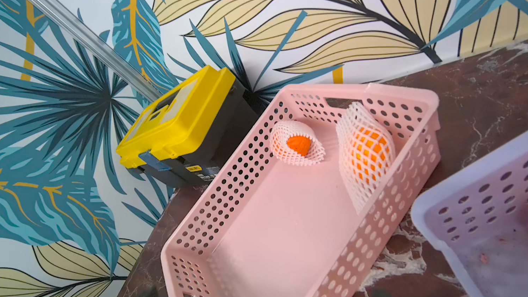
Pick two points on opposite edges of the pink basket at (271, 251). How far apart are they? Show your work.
True size: about 25.7 cm
Opposite edges: (219, 173), (367, 273)
Size in pixels = sqrt((367 - 219)^2 + (273 - 173)^2) = 179 px
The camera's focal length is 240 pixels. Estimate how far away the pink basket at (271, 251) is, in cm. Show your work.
Distance = focal length * true size / size in pixels = 240 * 25.7 / 179 = 34.5 cm
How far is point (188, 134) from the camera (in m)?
0.380
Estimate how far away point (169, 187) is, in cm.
75.8
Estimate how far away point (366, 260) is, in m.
0.240
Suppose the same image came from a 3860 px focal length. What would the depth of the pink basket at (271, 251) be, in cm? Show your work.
Distance = focal length * true size / size in pixels = 3860 * 25.7 / 179 = 554.2 cm
